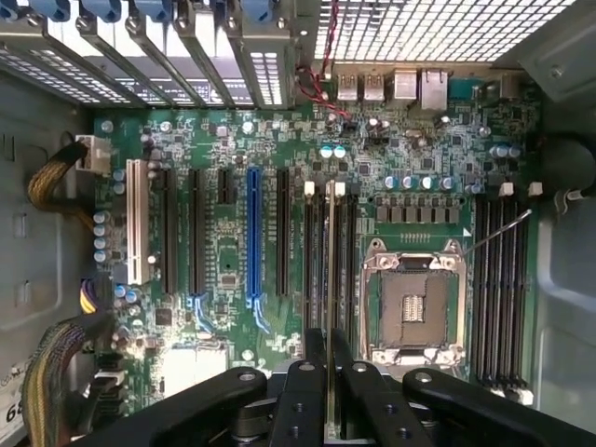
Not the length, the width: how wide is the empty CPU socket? 4.8 centimetres
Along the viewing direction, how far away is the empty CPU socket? 26.7 centimetres
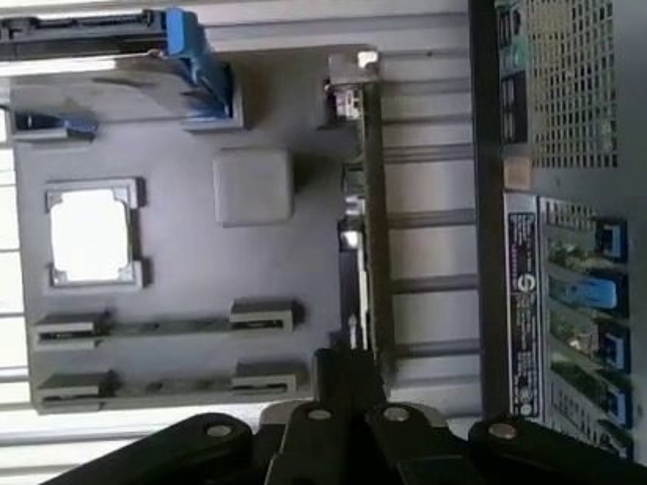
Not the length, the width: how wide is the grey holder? 2.9 centimetres
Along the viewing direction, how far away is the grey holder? 22.3 centimetres
